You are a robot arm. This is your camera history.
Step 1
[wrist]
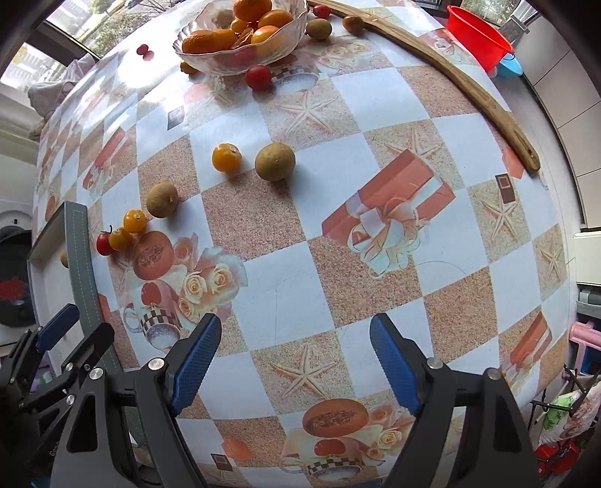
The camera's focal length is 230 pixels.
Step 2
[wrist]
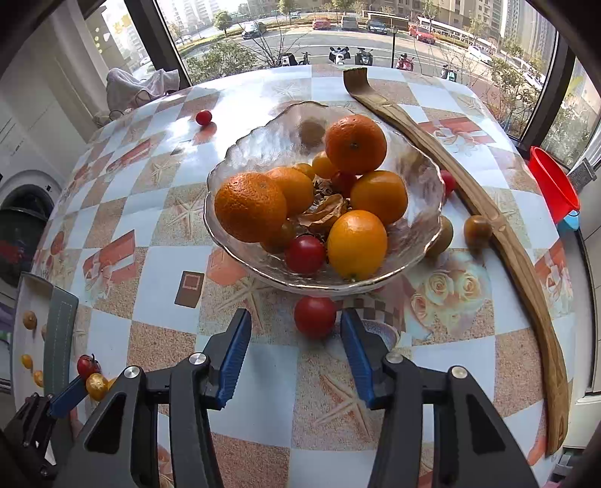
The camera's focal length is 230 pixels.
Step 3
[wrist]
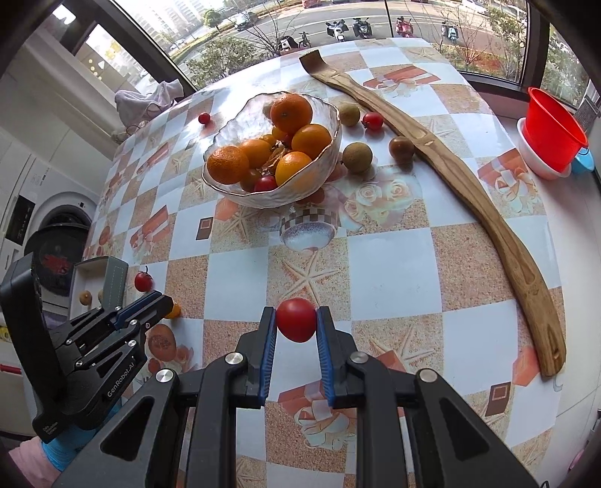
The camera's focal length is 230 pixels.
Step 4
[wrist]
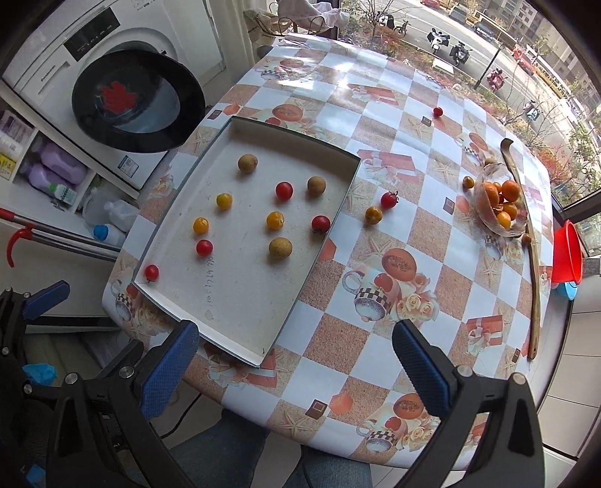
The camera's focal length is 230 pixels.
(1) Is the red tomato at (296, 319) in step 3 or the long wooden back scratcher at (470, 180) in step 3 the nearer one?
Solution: the red tomato
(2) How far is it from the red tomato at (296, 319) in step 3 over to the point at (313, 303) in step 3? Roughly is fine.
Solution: 64 mm
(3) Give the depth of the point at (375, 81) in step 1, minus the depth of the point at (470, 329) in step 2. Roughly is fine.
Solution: 38 mm
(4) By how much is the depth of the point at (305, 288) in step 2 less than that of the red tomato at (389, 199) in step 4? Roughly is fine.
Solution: 196 mm
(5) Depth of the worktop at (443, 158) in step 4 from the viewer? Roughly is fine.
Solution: 313 mm
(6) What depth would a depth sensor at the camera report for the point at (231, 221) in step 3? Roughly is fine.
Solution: 221 mm
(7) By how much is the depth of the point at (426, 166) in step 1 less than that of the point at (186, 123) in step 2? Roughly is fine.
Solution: 105 mm
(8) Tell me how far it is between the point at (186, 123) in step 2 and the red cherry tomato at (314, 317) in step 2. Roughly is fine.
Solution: 294 mm
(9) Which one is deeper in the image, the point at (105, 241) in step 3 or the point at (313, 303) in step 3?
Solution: the point at (105, 241) in step 3
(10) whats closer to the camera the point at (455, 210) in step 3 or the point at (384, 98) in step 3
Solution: the point at (455, 210) in step 3
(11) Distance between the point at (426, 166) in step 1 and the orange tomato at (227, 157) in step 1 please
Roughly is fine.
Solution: 145 mm
